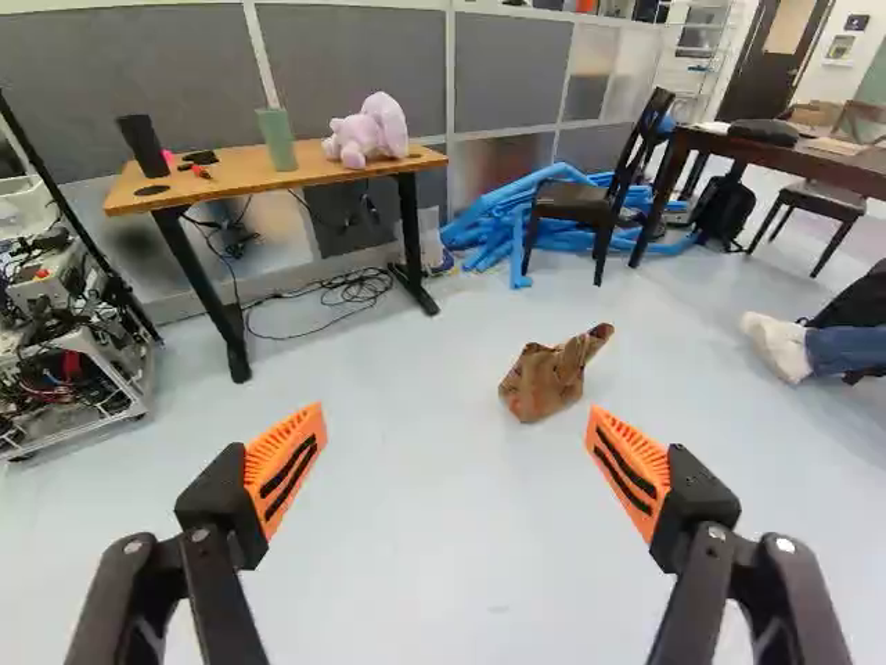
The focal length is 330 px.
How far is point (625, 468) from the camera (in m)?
0.14
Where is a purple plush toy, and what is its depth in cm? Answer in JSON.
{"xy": [368, 132], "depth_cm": 111.4}
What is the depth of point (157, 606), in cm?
9.9
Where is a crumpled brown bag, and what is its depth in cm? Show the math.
Position in the image: (551, 374)
Opposite edges: (520, 420), (578, 333)
Size in the image = √((578 - 520)² + (420 - 333)²) = 105 px
Actual size ≈ 36.0 cm
Depth = focal length × actual size / size in the image = 330 × 36.0 / 105 = 113.1 cm
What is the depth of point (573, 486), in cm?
102.9
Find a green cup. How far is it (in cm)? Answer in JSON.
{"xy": [274, 137], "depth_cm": 102.8}
